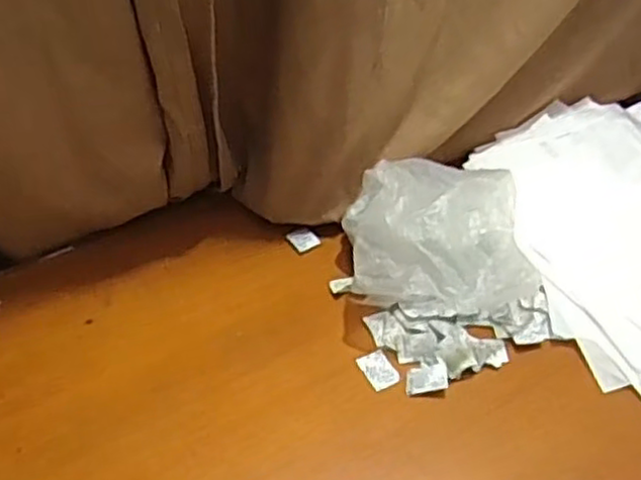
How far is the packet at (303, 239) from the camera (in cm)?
85.1
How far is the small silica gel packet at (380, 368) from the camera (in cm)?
72.7
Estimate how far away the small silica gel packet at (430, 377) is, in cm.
71.3
